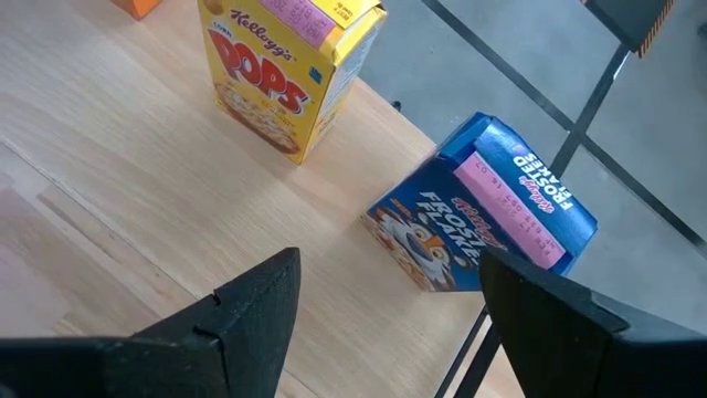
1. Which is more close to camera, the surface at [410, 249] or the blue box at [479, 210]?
blue box at [479, 210]
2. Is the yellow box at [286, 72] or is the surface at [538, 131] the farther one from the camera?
surface at [538, 131]
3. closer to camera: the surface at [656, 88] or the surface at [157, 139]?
surface at [157, 139]
